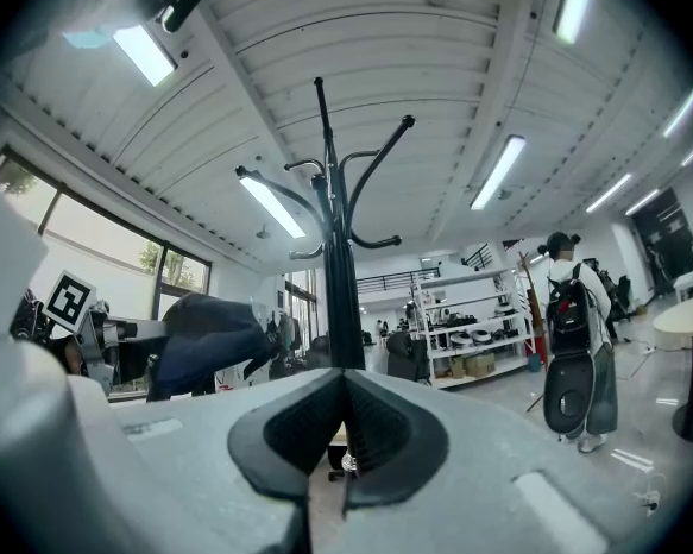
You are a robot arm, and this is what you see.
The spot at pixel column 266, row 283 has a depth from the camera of 165.1 in.
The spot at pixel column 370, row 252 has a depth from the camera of 145.9 in.
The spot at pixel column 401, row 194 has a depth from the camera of 90.1 in.
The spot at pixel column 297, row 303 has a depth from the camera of 199.5 in.
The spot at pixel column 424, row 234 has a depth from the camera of 133.4 in.
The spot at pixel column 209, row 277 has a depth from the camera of 110.1 in.
